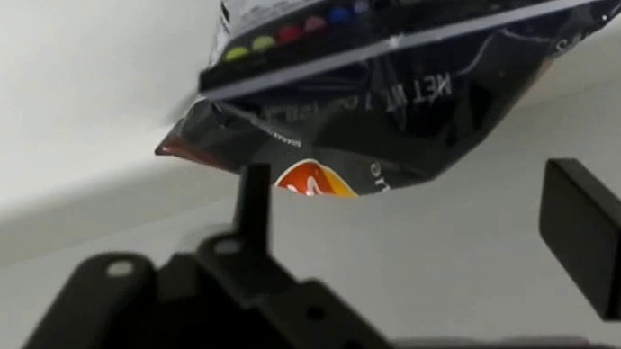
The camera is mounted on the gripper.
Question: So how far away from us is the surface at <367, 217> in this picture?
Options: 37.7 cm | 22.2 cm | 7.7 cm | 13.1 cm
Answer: 37.7 cm

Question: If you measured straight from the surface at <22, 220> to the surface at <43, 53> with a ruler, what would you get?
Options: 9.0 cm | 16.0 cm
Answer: 16.0 cm

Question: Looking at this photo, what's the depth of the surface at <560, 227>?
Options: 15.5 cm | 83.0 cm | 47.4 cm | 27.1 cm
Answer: 15.5 cm

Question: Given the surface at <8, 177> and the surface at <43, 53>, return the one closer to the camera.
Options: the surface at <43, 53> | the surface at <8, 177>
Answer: the surface at <43, 53>

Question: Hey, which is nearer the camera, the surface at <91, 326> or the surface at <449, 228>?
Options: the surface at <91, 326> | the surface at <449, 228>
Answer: the surface at <91, 326>

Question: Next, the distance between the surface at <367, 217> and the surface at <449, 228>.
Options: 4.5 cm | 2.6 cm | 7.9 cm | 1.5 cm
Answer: 4.5 cm

